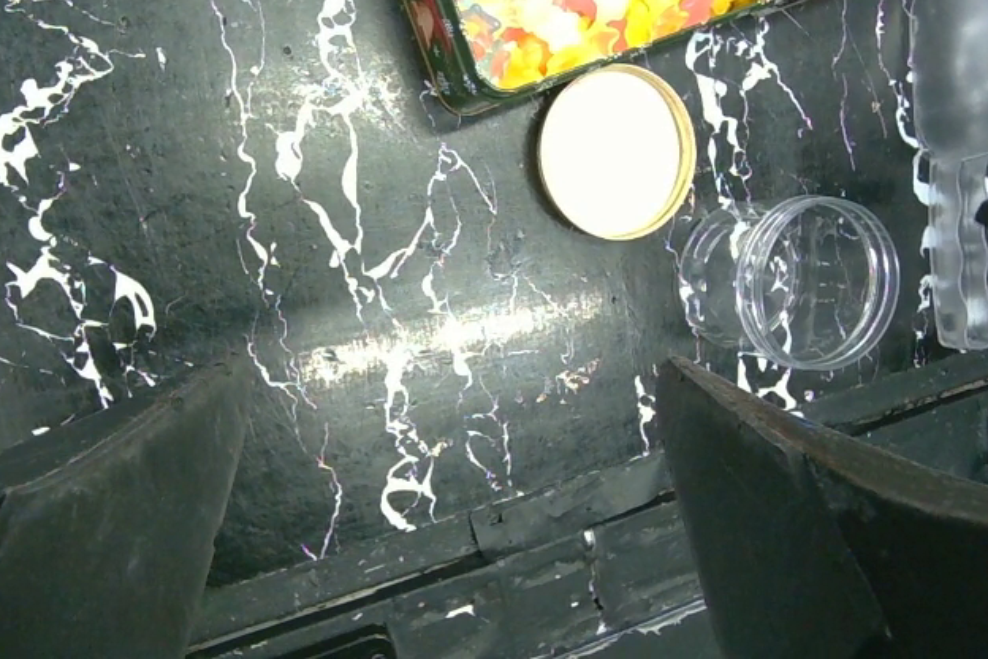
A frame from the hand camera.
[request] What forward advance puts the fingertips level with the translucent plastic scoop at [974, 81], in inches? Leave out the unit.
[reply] 9.9
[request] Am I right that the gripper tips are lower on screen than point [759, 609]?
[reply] no
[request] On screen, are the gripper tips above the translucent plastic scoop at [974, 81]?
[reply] no
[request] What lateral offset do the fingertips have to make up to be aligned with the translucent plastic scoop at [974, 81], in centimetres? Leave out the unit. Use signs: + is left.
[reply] -29.3
